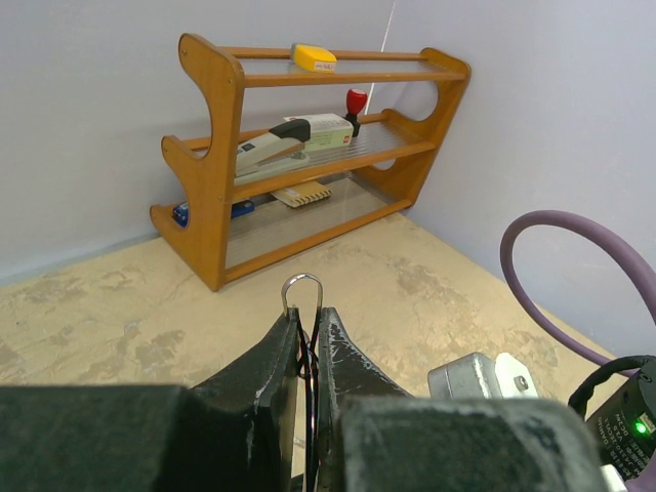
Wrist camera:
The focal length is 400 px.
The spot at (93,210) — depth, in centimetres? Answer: 56.4
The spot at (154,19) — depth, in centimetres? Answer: 48.3
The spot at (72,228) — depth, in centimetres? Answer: 55.5
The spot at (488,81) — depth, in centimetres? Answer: 68.4
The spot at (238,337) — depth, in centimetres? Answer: 50.8
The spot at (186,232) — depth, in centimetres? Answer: 55.7
